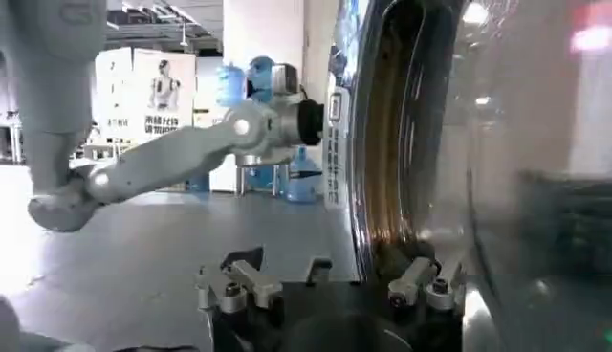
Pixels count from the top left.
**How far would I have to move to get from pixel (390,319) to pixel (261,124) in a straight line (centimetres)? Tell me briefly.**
distance from pixel (390,319) to pixel (261,124) is roughly 38.7 cm

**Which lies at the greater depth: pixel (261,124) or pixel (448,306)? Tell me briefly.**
As for pixel (261,124) and pixel (448,306), the farther away is pixel (261,124).

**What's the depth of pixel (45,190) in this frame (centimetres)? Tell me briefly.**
Pixel (45,190) is at a depth of 64.6 cm.

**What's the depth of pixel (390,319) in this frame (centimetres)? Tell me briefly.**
Pixel (390,319) is at a depth of 13.0 cm.

